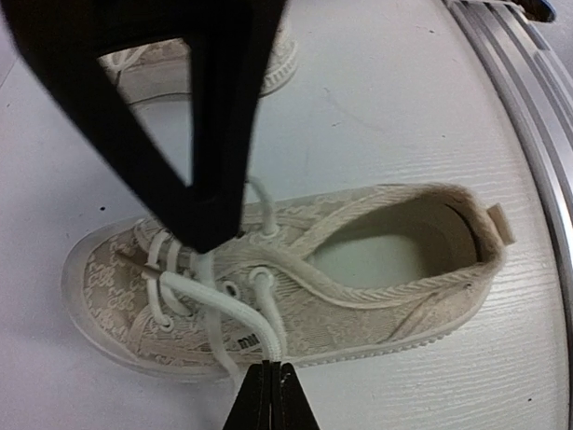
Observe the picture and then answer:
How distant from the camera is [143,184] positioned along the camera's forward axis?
0.062m

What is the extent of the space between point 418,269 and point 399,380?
0.067m

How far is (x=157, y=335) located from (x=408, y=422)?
145 millimetres

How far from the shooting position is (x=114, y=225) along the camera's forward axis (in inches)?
6.53

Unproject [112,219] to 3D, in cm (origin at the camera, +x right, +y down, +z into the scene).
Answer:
(-13.7, 0.4, 22.4)

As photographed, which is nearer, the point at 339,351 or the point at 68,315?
the point at 339,351

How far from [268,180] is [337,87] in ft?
0.320

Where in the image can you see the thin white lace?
(234, 306)

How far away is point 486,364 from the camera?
149 millimetres

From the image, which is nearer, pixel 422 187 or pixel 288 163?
pixel 422 187

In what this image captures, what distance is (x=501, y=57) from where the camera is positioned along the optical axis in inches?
8.61

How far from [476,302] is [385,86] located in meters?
0.180

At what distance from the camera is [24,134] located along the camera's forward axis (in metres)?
0.298

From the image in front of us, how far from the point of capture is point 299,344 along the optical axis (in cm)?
11.9

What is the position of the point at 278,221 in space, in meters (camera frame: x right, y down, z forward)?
(-0.003, 0.003, 0.125)

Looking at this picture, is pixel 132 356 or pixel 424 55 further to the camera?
pixel 424 55

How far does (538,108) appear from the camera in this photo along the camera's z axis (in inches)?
7.59

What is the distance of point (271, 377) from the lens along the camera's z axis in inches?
3.22
